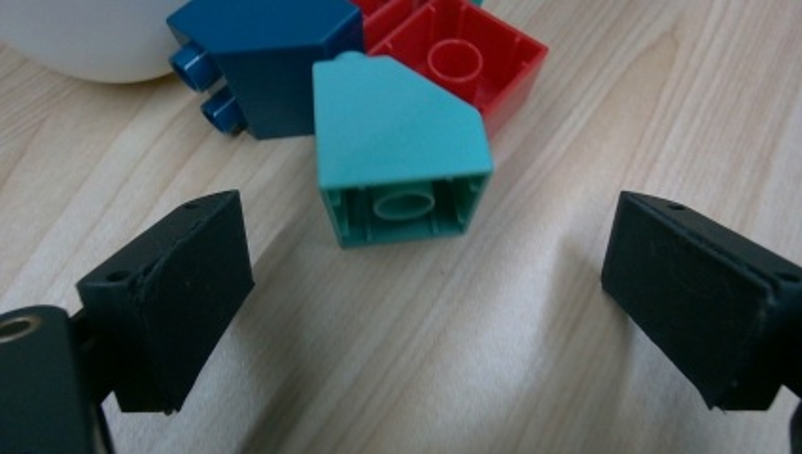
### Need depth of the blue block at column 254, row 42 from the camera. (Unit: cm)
8.7 cm

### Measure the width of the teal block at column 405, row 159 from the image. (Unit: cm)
2.9 cm

